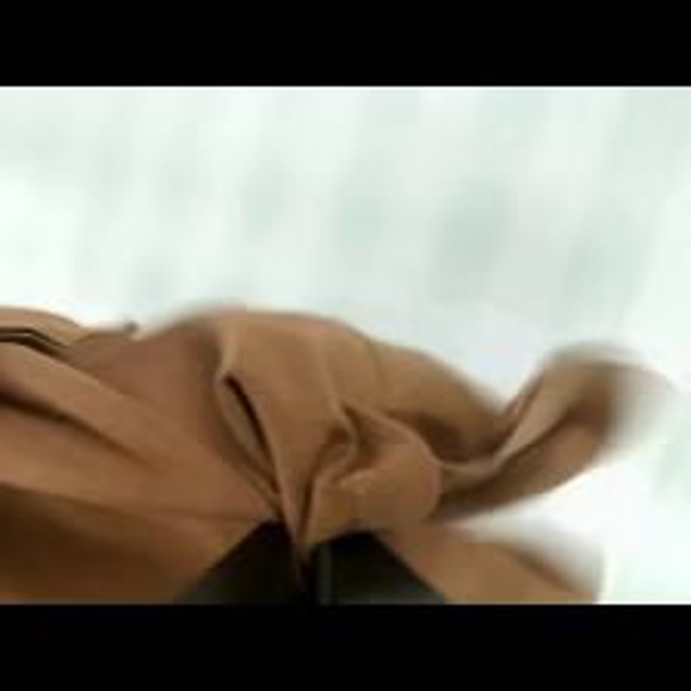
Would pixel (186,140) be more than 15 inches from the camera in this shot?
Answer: yes
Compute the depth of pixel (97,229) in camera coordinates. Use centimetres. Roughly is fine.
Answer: 56 centimetres
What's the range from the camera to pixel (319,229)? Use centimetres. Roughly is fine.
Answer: 47 centimetres
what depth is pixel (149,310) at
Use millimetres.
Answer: 523 millimetres
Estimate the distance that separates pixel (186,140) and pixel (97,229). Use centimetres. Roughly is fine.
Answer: 10 centimetres
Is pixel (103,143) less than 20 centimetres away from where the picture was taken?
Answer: no
